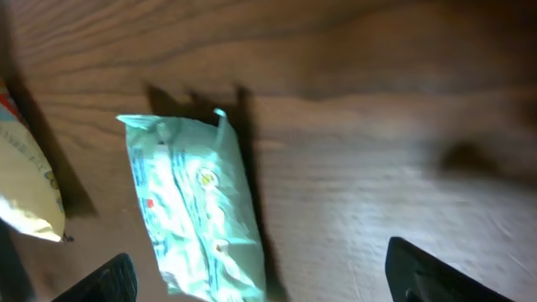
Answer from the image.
Q: Does the hand's line of travel pass the pale green crinkled plastic packet near (x=186, y=159) at a distance of 20 millimetres or less? Answer yes or no.
A: no
Q: What's the remaining forward stroke to the pale green crinkled plastic packet near (x=186, y=159)?
A: 59 millimetres
